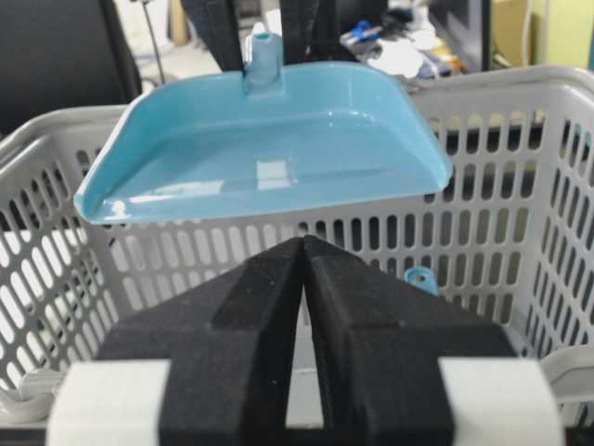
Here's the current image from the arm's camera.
Query: Out of the spot at (545,117) and the spot at (187,113), which is closer in?
Result: spot at (187,113)
Query: distance from the spot at (475,138) to the spot at (506,190), in centimeters?
Result: 4.9
Query: Do you have the pan in sight?
Result: yes
